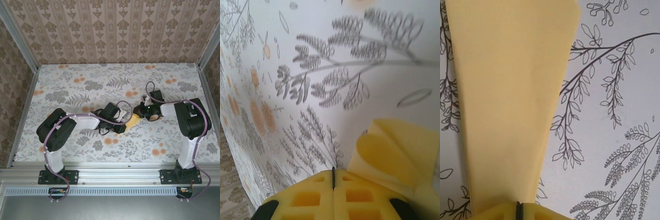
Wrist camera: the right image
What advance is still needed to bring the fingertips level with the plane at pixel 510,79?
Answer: Something like 23 mm.
